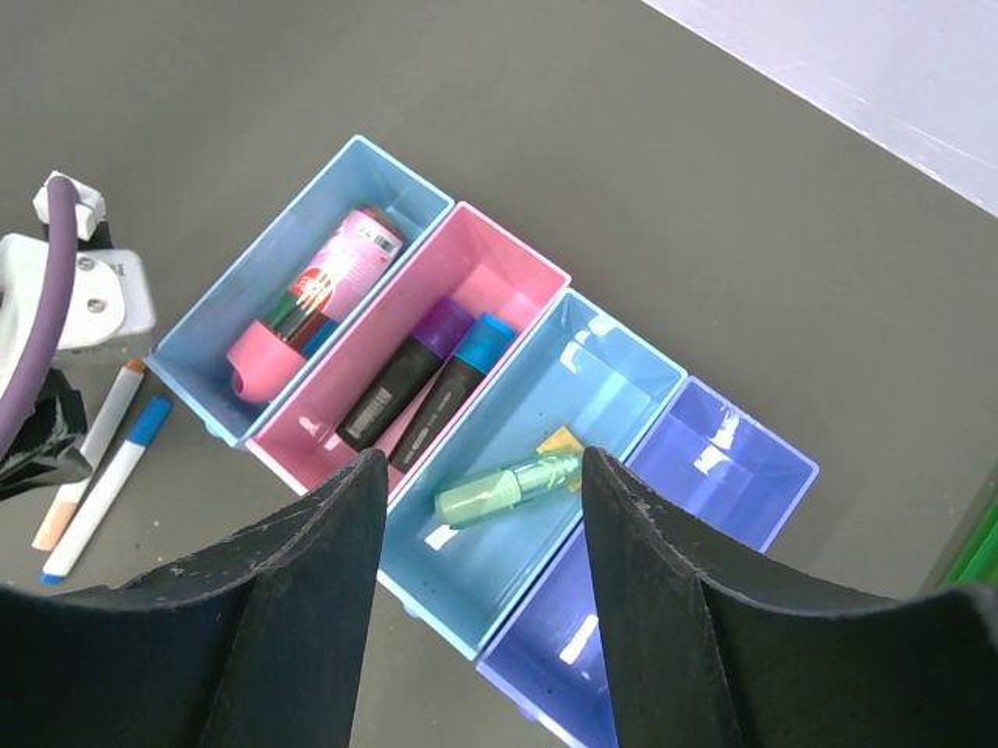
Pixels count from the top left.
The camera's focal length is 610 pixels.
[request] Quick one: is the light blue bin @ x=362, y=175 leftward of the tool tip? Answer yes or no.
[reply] yes
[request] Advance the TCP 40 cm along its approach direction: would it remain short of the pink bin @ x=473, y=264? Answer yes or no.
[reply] no
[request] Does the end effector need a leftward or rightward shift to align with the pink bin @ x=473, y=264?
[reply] left
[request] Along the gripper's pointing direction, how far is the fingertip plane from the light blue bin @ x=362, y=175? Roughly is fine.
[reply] 24 cm
